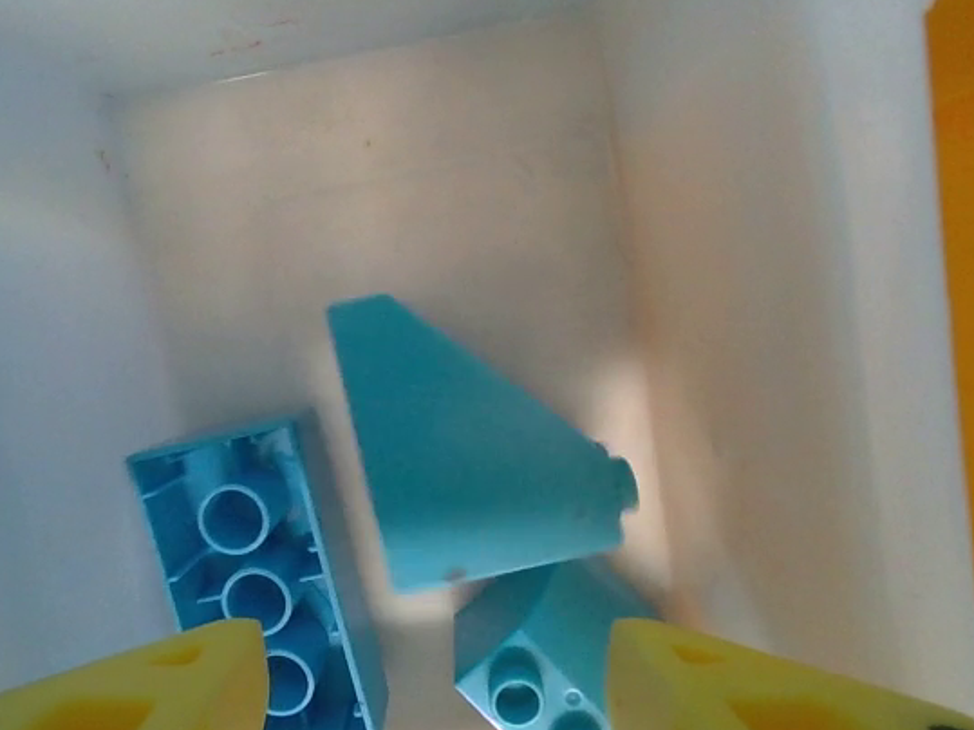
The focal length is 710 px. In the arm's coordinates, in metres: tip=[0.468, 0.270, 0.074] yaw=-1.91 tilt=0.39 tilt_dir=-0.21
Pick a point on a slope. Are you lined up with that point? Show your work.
Slope: at (468, 449)
Where the gripper would land: (441, 601)
Gap right in the picture ≈ 0.004 m
Gap up in the picture ≈ 0.024 m
Picture right, in the arm's axes = (cos(yaw), sin(yaw)) = (cos(-1.91), sin(-1.91)) = (-0.333, -0.943)
Picture up, in the arm's axes = (-sin(yaw), cos(yaw)) = (0.943, -0.333)
Move = gap right × picture right + gap up × picture up = 0.004 × (-0.333, -0.943) + 0.024 × (0.943, -0.333) = (0.021, -0.012) m
Goal = tip + move = (0.468, 0.270) + (0.021, -0.012) = (0.489, 0.258) m
Distance to move = √(0.021² + (-0.012)²) = 0.024 m
Lined up (within 0.02 m)? 0.024 ≥ 0.02, so no
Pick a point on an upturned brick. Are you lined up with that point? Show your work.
Upturned brick: at (257, 584)
Where the gripper would land: (441, 601)
Gap right in the picture ≈ -0.034 m
Gap up in the picture ≈ -0.003 m
Picture right, in the arm's axes = (cos(yaw), sin(yaw)) = (cos(-1.91), sin(-1.91)) = (-0.333, -0.943)
Picture up, in the arm's axes = (-sin(yaw), cos(yaw)) = (0.943, -0.333)
Move = gap right × picture right + gap up × picture up = -0.034 × (-0.333, -0.943) + (-0.003) × (0.943, -0.333) = (0.008, 0.033) m
Goal = tip + move = (0.468, 0.270) + (0.008, 0.033) = (0.476, 0.303) m
Distance to move = √(0.008² + 0.033²) = 0.034 m
Lined up (within 0.02 m)? 0.034 ≥ 0.02, so no
